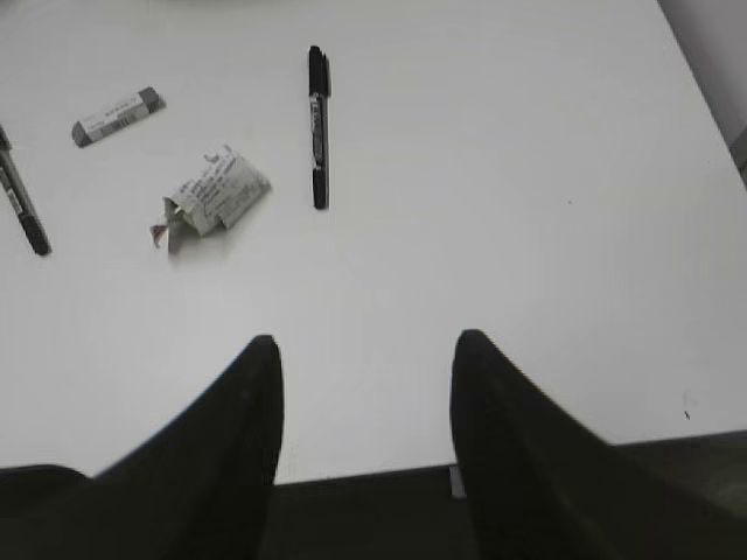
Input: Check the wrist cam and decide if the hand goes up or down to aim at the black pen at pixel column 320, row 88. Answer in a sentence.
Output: Shift up.
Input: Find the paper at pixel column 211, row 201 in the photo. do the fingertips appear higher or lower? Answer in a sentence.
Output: The fingertips are lower in the photo.
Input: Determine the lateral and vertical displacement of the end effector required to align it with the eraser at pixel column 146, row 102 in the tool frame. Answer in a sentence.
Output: Shift 5.9in to the left and 0.3in up.
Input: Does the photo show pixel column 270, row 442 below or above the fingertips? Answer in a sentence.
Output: Pixel column 270, row 442 appears below the fingertips in the photo.
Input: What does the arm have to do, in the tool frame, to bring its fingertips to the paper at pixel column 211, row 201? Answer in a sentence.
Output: Move the gripper 3.5in to the left, 1.4in down and 9.0in forward.
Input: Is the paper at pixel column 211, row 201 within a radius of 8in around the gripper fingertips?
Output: No
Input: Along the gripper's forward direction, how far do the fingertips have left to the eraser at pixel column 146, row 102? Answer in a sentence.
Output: It's 12.5in.
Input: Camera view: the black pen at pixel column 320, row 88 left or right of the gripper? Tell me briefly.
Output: Going by the photo, left.
